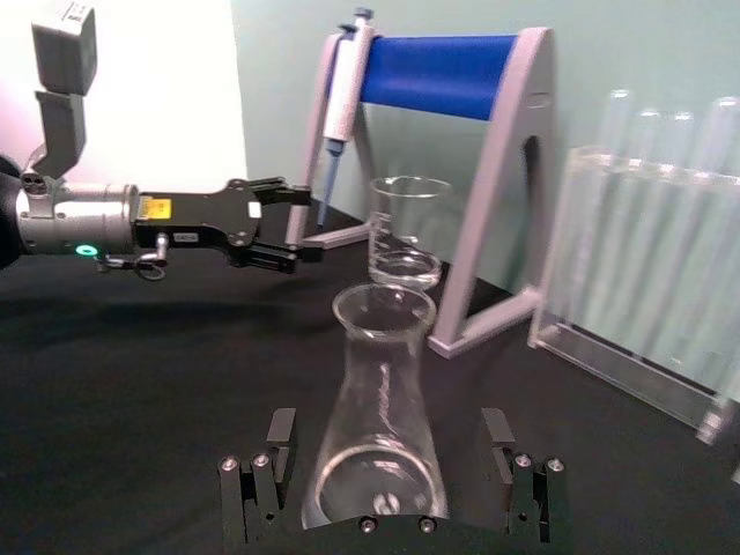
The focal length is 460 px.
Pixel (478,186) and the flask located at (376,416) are 239mm apart.
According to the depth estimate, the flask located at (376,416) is 210mm from the camera.
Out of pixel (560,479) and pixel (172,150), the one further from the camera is pixel (172,150).
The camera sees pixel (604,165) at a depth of 354mm.
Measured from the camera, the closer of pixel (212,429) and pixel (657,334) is pixel (212,429).
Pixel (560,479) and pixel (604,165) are 296mm apart.
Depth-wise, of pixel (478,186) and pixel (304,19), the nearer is pixel (478,186).
